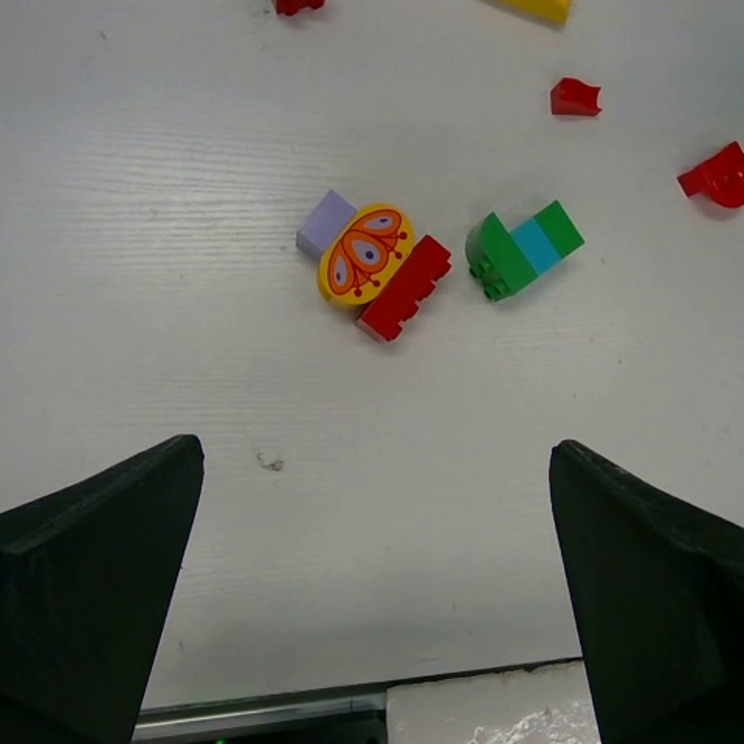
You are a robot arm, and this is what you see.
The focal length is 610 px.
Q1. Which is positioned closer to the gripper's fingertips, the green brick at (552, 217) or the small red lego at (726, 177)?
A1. The green brick.

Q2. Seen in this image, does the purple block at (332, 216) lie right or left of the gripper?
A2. Left.

